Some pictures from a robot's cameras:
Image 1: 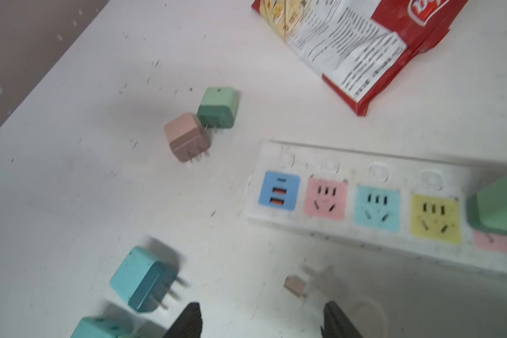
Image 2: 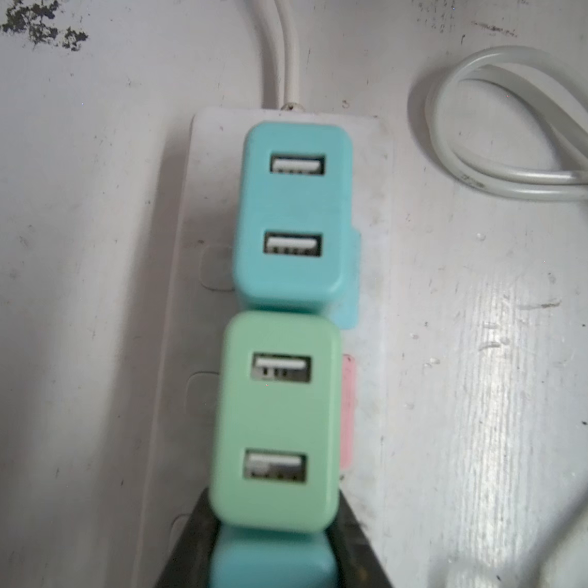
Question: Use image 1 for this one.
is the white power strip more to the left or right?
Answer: right

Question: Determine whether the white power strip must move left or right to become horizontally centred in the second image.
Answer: right

